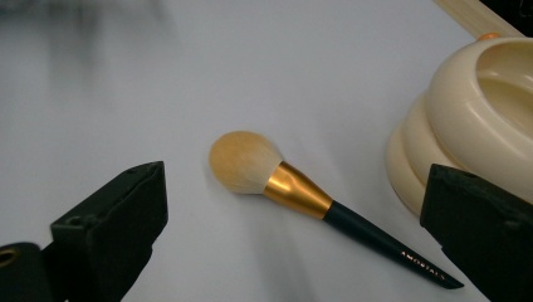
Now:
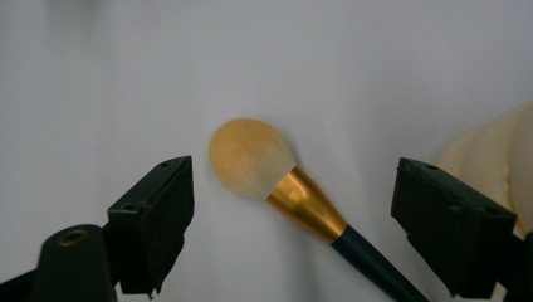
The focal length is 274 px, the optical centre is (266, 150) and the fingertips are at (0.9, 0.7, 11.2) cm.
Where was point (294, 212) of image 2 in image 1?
[287, 197]
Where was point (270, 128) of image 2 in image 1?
[258, 137]
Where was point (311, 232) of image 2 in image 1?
[303, 211]
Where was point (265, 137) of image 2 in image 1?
[254, 144]
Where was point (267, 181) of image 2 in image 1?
[261, 175]
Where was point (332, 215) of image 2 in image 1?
[319, 194]
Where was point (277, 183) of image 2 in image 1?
[269, 176]
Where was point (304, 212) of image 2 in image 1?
[296, 195]
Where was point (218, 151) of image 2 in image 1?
[216, 158]
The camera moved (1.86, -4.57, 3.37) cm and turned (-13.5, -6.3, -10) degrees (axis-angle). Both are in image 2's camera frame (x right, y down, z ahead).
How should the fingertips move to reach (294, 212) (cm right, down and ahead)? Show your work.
In image 1: (287, 197)
Lens distortion: small
With the camera's turn undone = (287, 197) rotated by (13.5, 6.3, 10) degrees = (314, 138)
Disparity in y = 138 - 212 = -74 px
Pixels from centre = 138 - 150 = -12 px
Depth = (focal length · move down - pixels from centre · move ahead) / disparity = (274 · (-4.57) - (-12) · 3.37) / (-74) = (-1252.18 - (-40.44)) / (-74) = -1211.74 / (-74) = 16.4 cm
Right of the camera = (x - centre x) · depth / focal length = (294 - 266) · 16.4 / 274 = 1.7 cm
Down from the camera = (y - centre y) · depth / focal length = (212 - 150) · 16.4 / 274 = 3.7 cm
From the fingertips = (right, down, depth) - fingertips = (1.7, 3.7, 16.4) - (0.9, 0.7, 11.2) = (0.8, 3.0, 5.2) cm
Between the fingers? no
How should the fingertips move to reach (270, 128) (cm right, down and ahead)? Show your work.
In image 1: (258, 137)
Lens distortion: small
With the camera's turn undone = (258, 137) rotated by (13.5, 6.3, 10) degrees = (297, 72)
Disparity in y = 72 - 128 = -56 px
Pixels from centre = 72 - 150 = -78 px
Depth = (focal length · move down - pixels from centre · move ahead) / disparity = (274 · (-4.57) - (-78) · 3.37) / (-56) = (-1252.18 - (-262.86)) / (-56) = -989.32 / (-56) = 17.7 cm
Right of the camera = (x - centre x) · depth / focal length = (270 - 266) · 17.7 / 274 = 0.3 cm
Down from the camera = (y - centre y) · depth / focal length = (128 - 150) · 17.7 / 274 = -1.4 cm
From the fingertips = (right, down, depth) - fingertips = (0.3, -1.4, 17.7) - (0.9, 0.7, 11.2) = (-0.6, -2.1, 6.5) cm
Between the fingers? no
